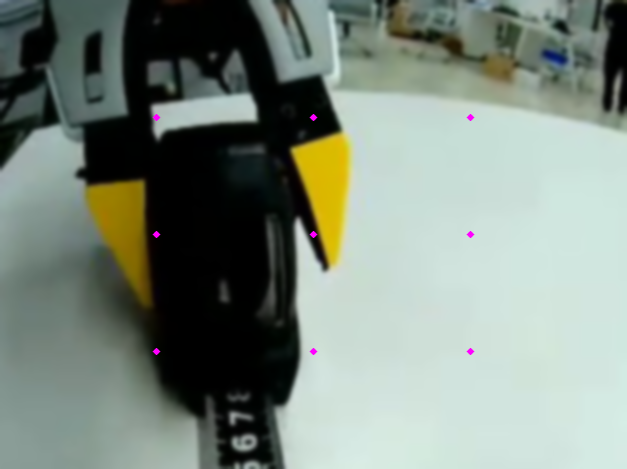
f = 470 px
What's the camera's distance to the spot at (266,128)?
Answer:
roughly 0.16 m
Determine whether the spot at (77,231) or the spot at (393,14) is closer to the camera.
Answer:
the spot at (77,231)
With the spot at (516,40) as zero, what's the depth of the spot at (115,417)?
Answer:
roughly -3.58 m
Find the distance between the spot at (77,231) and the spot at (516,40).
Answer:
roughly 4.42 m
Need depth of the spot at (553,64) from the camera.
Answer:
roughly 3.83 m
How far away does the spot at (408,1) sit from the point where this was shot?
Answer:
roughly 4.12 m
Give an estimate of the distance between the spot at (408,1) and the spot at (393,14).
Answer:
roughly 0.21 m
